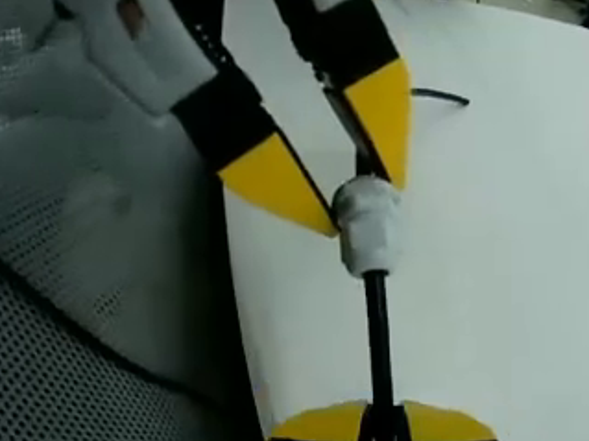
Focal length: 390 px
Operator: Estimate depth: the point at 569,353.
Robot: Somewhere near 8.0 inches.
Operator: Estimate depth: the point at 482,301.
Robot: Somewhere near 8.9 inches.
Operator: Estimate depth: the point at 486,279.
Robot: Somewhere near 9.3 inches.
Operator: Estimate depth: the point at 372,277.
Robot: Somewhere near 4.4 inches.
